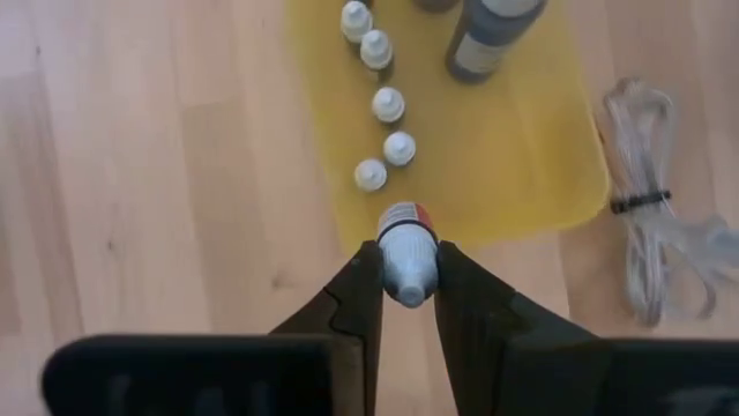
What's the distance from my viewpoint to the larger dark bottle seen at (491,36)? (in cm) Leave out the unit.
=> 16.3
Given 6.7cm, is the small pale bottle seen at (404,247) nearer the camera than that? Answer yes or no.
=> no
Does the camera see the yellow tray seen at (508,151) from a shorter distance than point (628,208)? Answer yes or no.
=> no
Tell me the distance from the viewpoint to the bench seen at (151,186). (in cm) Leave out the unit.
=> 25.7
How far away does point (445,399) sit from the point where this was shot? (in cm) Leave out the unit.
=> 24.3
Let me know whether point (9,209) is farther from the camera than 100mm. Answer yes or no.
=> yes
